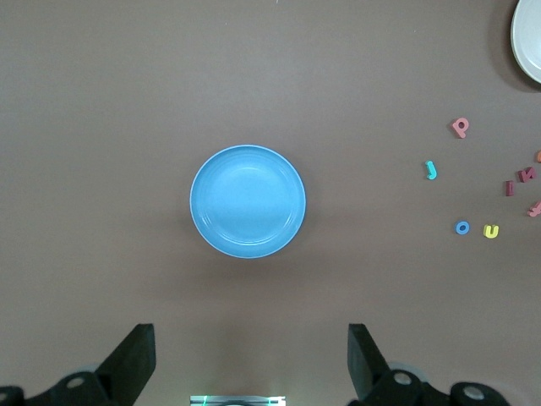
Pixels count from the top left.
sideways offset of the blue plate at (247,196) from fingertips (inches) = left 1.4
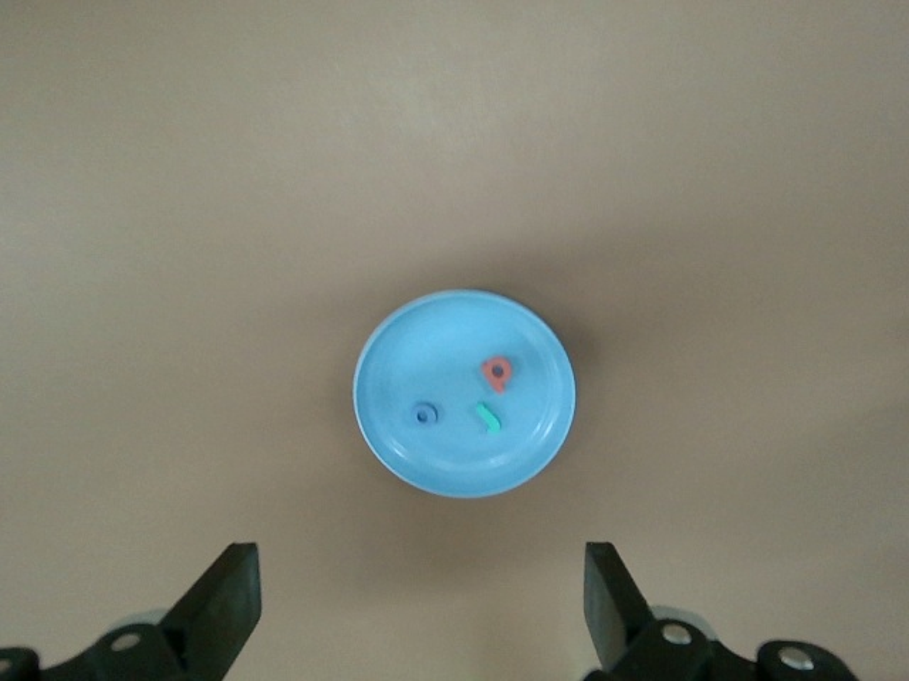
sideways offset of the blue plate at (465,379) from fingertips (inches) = right 0.6
